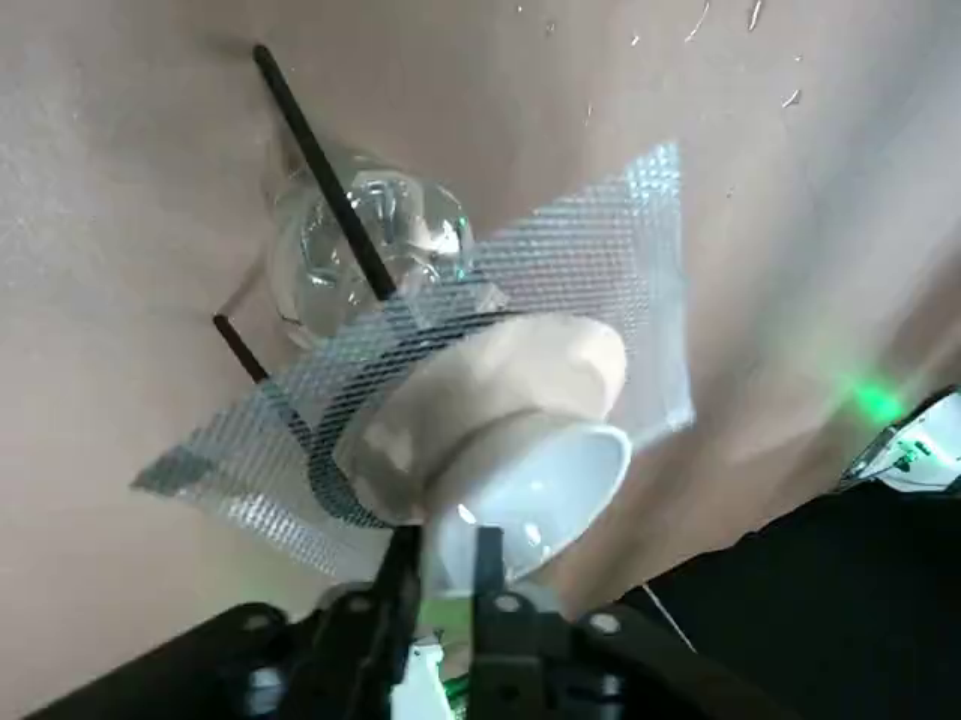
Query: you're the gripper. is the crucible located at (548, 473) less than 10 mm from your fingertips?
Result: Nope
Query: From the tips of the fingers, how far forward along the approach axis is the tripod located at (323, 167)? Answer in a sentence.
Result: Depth-wise, along the approach, the tripod located at (323, 167) lies in front of the fingers by 18 mm.
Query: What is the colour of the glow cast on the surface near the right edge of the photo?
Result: Bright green
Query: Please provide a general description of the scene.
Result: A white bowl-shaped vessel rests on a square of metallic mesh, with dark rods extending from beneath it and a clear, shiny rounded object alongside. Black gripper jaws enter from the bottom of the view. The surrounding surface is pale, with a dark area in the lower right corner.
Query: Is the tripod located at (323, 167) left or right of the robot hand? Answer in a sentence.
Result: Horizontally, the tripod located at (323, 167) is offset from the gripper to the left.
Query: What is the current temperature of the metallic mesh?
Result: The temperature of the mesh cannot be determined from the photo.
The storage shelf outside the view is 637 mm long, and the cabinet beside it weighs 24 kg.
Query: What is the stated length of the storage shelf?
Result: The storage shelf is stated to be 637 mm long.
